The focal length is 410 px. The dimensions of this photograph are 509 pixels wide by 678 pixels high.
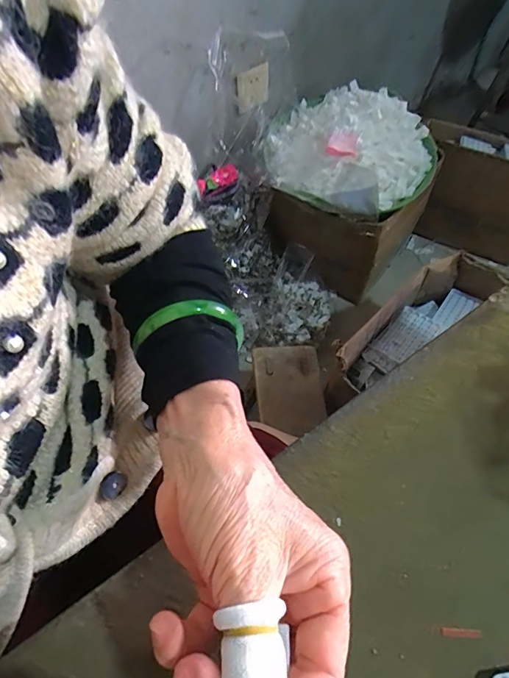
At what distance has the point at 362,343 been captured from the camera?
0.81 metres

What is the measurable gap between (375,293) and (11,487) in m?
1.09

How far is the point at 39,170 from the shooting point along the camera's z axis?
0.17 m

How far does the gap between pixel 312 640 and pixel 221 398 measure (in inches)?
4.37

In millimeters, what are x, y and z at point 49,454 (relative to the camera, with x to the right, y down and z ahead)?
(-141, 80, 285)

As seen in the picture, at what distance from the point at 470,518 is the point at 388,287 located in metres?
0.98

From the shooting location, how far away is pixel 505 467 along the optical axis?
27.7 centimetres

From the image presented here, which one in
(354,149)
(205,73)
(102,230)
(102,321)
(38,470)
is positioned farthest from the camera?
(354,149)

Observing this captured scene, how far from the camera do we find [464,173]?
1018 mm

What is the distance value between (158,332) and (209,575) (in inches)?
5.56

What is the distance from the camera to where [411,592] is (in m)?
0.24

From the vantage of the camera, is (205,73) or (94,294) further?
(205,73)

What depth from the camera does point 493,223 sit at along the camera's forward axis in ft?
3.46

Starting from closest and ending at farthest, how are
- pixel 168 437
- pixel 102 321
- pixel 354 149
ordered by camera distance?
pixel 168 437 < pixel 102 321 < pixel 354 149

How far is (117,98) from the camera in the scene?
228 millimetres

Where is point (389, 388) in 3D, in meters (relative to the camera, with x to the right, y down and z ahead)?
(0.098, 0.036, 0.301)

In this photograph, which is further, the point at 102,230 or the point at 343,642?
the point at 102,230

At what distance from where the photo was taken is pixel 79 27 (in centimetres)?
16.7

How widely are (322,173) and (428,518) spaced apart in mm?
789

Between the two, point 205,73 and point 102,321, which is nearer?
point 102,321

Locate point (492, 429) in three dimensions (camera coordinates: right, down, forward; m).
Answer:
(0.165, 0.062, 0.286)

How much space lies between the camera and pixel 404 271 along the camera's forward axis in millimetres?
1222

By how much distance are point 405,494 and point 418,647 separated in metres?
0.08
